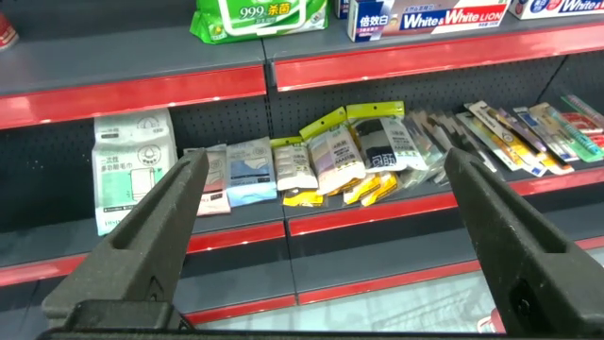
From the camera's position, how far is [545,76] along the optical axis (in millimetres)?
967

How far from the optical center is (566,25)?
480mm

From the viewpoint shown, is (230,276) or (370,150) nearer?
(370,150)

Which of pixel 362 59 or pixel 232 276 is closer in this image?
pixel 362 59

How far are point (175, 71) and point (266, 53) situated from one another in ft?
0.415

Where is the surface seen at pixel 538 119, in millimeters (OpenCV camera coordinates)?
(753, -160, 971)

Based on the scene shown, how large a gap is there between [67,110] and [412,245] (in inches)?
41.70

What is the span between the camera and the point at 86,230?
2.480 feet

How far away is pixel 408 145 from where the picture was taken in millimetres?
770

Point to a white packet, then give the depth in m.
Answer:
[132, 165], 0.741 m

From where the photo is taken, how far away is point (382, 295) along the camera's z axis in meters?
1.091

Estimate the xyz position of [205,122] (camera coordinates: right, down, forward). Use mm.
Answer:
(-244, -130, 846)

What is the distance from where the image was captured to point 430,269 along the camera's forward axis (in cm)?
105.3

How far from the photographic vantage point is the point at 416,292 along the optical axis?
1093 mm

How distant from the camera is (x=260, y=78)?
437mm

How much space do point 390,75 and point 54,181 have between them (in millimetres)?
896

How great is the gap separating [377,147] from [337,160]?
3.93 inches

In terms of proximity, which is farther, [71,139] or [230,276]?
[230,276]
